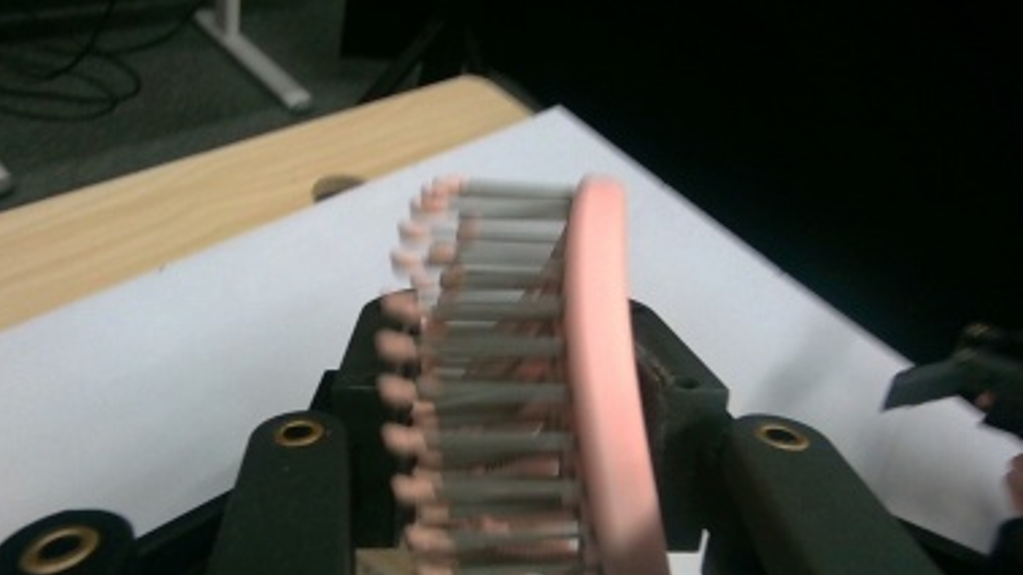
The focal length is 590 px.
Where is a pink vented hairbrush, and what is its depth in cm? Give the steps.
Position in the image: (533, 535)
Edges: (411, 419), (639, 391)
Apparent size = sqrt((639 - 411)^2 + (419 - 391)^2) = 230 px
True size: about 2.9 cm
Distance from the camera = focal length * true size / apparent size = 590 * 2.9 / 230 = 7.4 cm
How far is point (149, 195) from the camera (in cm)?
37.9
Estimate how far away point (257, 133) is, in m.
1.502
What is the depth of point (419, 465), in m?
0.078
